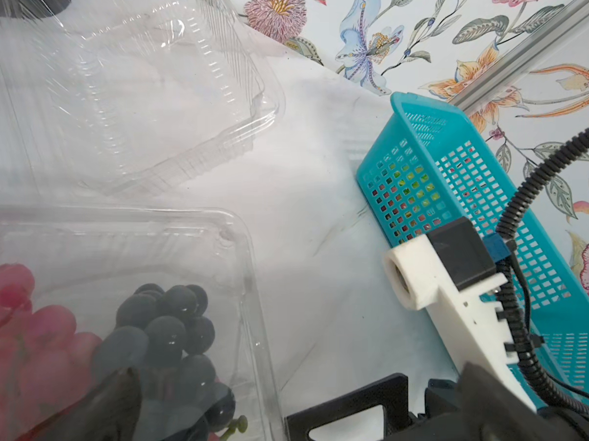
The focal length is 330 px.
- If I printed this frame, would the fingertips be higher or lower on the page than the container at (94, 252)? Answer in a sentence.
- The fingertips are lower in the frame.
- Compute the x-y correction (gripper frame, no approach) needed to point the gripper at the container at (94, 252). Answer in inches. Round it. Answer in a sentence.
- The in-plane displacement from the gripper axis to the container at (94, 252) amounts to 5 in to the left and 1 in down.
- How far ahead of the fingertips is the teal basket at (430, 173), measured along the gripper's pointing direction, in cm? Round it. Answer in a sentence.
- The along-axis distance from the fingertips to the teal basket at (430, 173) works out to 24 cm.
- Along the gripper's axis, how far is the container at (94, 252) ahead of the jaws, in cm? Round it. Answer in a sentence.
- Along the gripper's pointing direction, the container at (94, 252) lies ahead of the fingertips by 10 cm.
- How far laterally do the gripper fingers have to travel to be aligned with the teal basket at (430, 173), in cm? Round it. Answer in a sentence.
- The off-center distance of the teal basket at (430, 173) from the gripper centerline is 13 cm to the right.
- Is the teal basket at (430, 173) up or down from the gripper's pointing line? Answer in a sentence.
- To aim directly at the teal basket at (430, 173), the end effector must shift, in its own frame, down.
